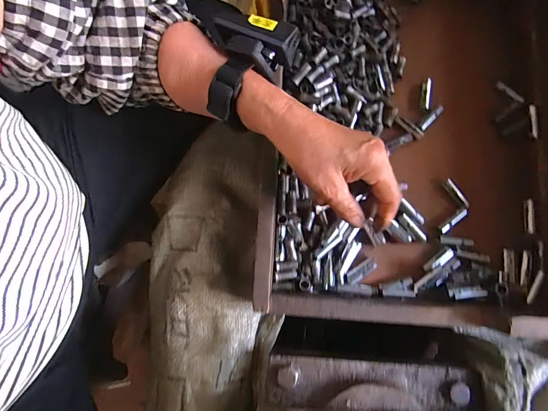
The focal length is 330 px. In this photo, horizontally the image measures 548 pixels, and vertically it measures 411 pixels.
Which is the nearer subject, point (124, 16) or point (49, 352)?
point (124, 16)

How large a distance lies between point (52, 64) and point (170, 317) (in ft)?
0.86

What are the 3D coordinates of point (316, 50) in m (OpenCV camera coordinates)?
(0.050, -0.179, 0.385)

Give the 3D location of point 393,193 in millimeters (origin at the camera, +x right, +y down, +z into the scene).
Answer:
(100, -10, 272)

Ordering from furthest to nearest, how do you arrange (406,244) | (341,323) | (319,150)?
(341,323) > (406,244) > (319,150)

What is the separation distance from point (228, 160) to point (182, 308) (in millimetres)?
177

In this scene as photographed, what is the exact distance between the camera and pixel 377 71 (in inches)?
15.46

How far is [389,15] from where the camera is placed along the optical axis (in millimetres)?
411

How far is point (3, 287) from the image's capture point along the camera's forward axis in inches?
9.89

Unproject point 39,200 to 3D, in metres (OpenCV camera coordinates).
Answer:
(-0.184, -0.004, 0.268)

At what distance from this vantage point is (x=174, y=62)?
29.2cm

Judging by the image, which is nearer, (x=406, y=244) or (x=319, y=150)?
(x=319, y=150)

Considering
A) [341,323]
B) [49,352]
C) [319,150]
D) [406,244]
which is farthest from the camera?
[341,323]

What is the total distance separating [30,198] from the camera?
260mm

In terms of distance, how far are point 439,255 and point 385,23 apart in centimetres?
28.8

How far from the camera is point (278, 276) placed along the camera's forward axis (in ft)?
1.17

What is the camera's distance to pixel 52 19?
0.24 m

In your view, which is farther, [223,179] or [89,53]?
[223,179]

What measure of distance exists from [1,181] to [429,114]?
0.41 m

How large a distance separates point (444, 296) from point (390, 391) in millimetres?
116

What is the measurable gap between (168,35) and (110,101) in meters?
0.10

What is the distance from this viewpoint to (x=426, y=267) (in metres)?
0.36

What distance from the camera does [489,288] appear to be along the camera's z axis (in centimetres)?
34.1
